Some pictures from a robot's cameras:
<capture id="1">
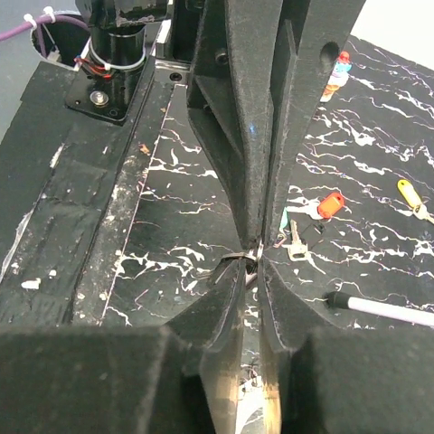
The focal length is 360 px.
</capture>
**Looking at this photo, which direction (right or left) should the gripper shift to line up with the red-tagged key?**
Right.

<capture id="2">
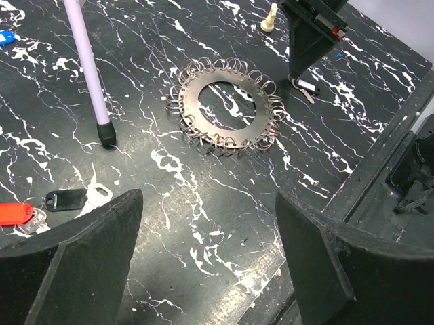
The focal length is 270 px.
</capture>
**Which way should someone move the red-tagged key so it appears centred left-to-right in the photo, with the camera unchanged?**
Right.

